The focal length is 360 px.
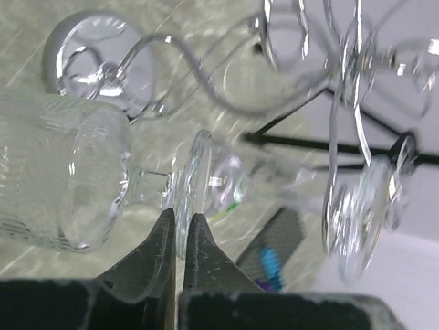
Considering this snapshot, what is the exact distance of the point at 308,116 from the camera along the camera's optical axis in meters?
0.83

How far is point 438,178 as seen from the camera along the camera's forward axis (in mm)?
789

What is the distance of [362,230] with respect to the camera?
0.20 m

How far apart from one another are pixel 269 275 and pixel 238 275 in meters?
0.73

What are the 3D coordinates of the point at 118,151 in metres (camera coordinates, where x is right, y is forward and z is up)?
(-0.042, 0.147, 0.006)

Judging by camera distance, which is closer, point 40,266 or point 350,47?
point 350,47

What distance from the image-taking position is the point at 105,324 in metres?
0.04

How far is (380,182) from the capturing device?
0.641 ft

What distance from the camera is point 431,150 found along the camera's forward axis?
2.423ft

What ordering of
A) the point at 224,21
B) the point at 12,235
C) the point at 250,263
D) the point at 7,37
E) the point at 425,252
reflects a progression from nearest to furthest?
the point at 12,235
the point at 7,37
the point at 224,21
the point at 250,263
the point at 425,252

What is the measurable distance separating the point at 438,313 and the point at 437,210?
254 millimetres

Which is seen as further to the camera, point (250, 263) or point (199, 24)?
point (250, 263)

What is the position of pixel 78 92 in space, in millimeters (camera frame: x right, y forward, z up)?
(-163, 407, 83)

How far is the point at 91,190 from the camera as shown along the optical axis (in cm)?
13.5

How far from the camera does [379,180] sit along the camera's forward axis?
0.19m

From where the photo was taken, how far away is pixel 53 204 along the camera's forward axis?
4.90 inches

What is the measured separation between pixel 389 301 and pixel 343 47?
913mm

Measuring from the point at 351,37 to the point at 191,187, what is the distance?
15.4 centimetres

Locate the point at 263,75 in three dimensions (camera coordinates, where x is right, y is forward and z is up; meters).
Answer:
(0.084, 0.699, 0.172)

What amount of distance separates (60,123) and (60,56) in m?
0.30

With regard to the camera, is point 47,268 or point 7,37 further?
point 47,268

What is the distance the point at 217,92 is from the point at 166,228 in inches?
20.18

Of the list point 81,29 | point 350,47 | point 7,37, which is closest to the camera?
point 350,47
